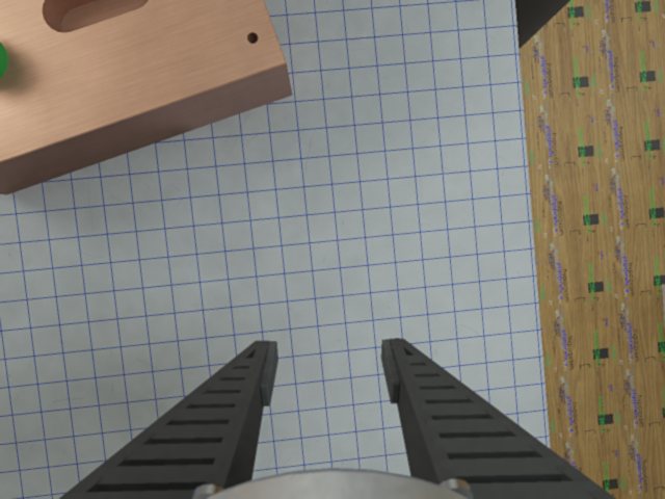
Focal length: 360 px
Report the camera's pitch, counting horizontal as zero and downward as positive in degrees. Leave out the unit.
87
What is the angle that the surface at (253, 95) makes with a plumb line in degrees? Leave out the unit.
0
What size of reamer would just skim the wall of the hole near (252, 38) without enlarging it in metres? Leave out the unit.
0.006
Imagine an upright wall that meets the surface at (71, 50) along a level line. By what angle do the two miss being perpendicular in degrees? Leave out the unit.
0
